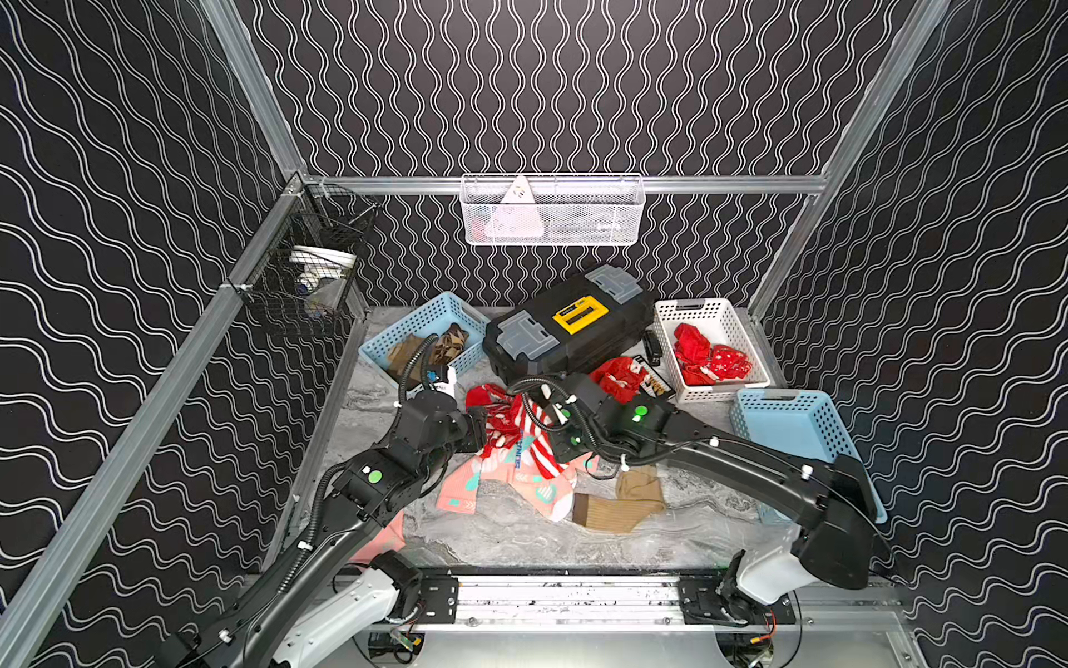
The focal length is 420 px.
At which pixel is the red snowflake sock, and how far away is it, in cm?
(729, 363), 102.5 cm
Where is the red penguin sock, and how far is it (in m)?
(692, 349), 1.031 m
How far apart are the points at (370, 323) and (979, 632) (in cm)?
137.7
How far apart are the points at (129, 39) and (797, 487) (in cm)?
100.0
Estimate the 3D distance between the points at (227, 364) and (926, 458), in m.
1.22
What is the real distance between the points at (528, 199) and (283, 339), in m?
0.61
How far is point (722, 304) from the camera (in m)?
1.15
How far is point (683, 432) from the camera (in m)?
0.51
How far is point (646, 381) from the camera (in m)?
1.04
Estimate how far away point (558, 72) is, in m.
0.81
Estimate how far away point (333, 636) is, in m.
0.53
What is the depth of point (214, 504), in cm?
70.3
